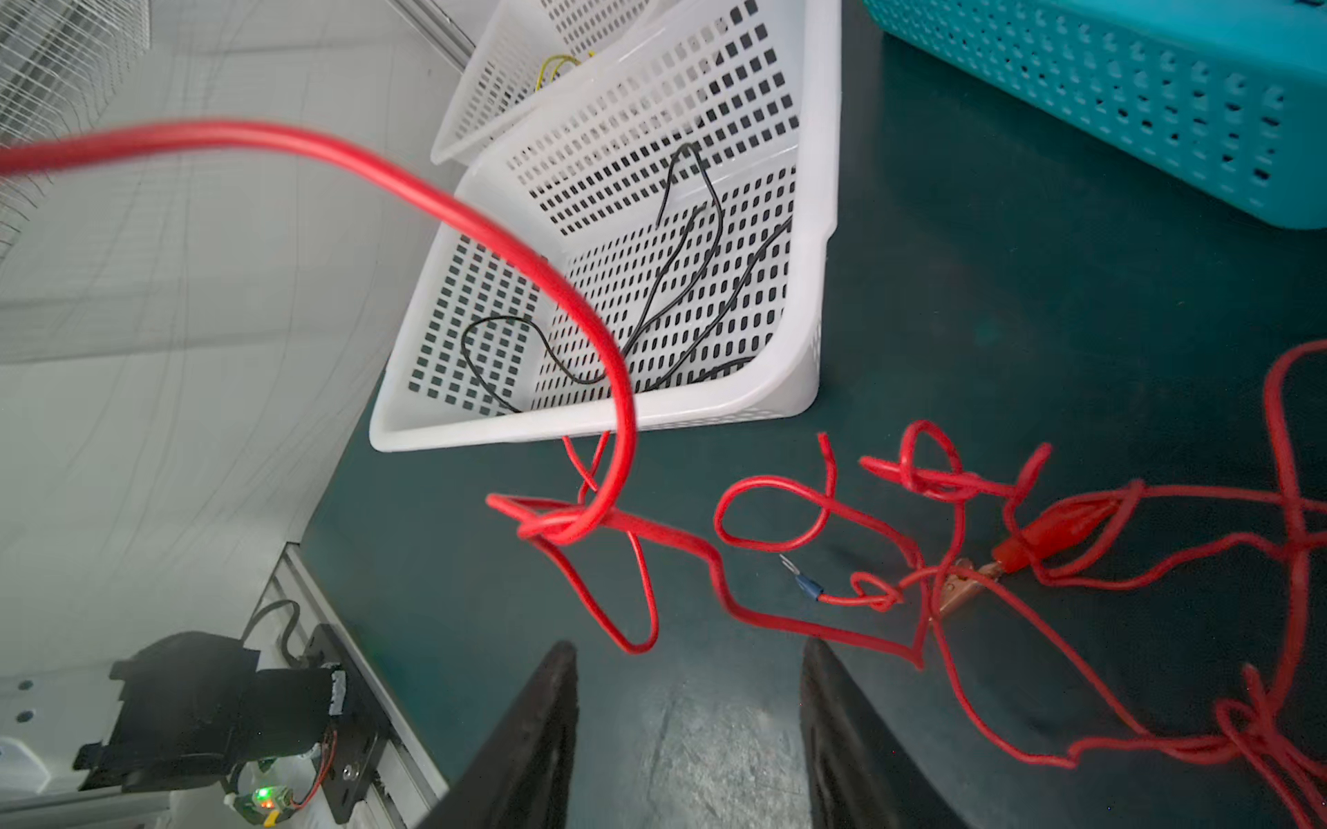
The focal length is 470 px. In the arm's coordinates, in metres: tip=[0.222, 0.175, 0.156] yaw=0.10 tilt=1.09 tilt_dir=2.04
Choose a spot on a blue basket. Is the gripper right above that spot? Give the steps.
Blue basket: at (1196, 81)
Spot straight below the gripper: (873, 680)
Error right in the image: about 0.160 m
Error up in the image: about 0.176 m
Image right, in the arm's axes = (cos(yaw), sin(yaw)) = (cos(0.10), sin(0.10)) = (0.995, 0.100)
Image up, in the arm's axes = (-sin(yaw), cos(yaw)) = (-0.100, 0.995)
Move = error right * image right + error up * image up = 0.160 * (0.995, 0.100) + 0.176 * (-0.100, 0.995) = (0.142, 0.191) m
Target = tip + move = (0.222, 0.175) + (0.142, 0.191) = (0.364, 0.366) m
Distance to move = sqrt(0.142^2 + 0.191^2) = 0.238 m
Lined up (within 0.02 m)? 0.238 >= 0.02, so no
